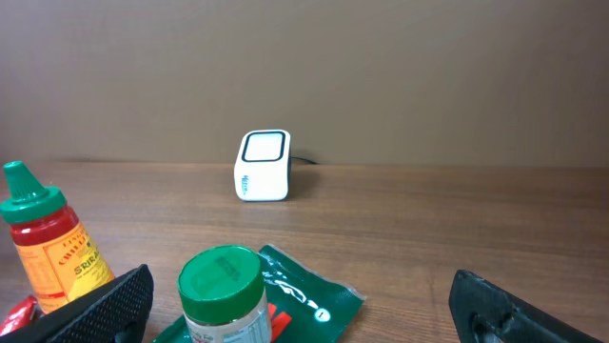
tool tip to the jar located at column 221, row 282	6.2 in
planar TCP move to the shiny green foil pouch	Right by 0.5 in, then down by 6.8 in
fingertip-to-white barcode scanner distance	17.2 in
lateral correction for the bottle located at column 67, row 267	Left
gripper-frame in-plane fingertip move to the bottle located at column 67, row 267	Left by 7.8 in, then down by 4.3 in
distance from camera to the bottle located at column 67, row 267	10.1 in
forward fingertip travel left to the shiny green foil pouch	5.8 in
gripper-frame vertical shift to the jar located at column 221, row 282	Down by 4.0 in
